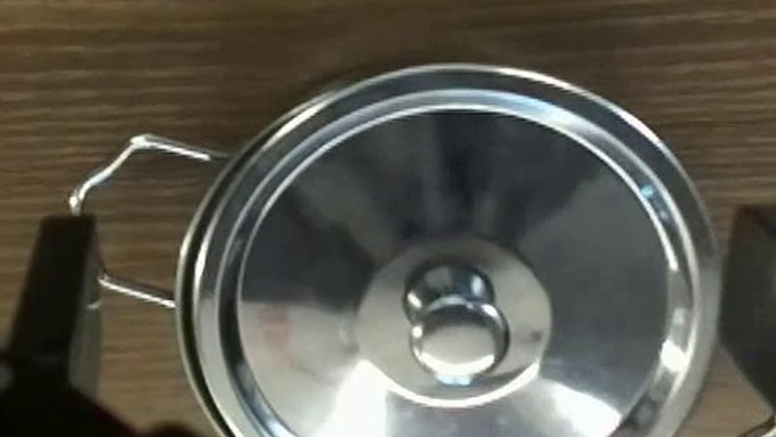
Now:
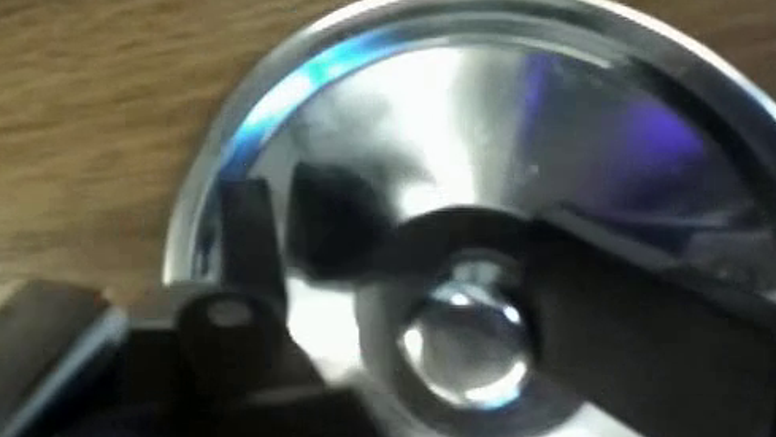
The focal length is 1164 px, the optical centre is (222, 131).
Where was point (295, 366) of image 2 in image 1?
on the gripper
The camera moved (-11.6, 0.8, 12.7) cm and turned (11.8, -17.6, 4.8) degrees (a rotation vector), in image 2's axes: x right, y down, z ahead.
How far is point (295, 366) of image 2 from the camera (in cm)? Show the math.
Match in image 1: it moves with the camera, so can't triangulate
Estimated depth ~ 12.0 cm
